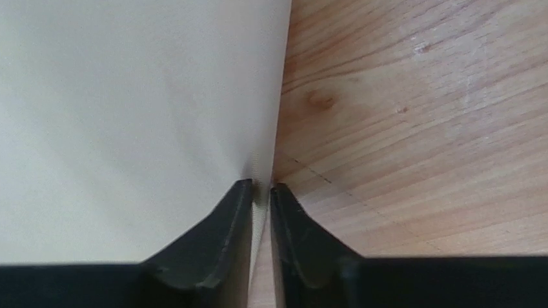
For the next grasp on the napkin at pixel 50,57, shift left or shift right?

left

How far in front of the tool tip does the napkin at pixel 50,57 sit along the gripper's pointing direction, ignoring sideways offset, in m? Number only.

0.030

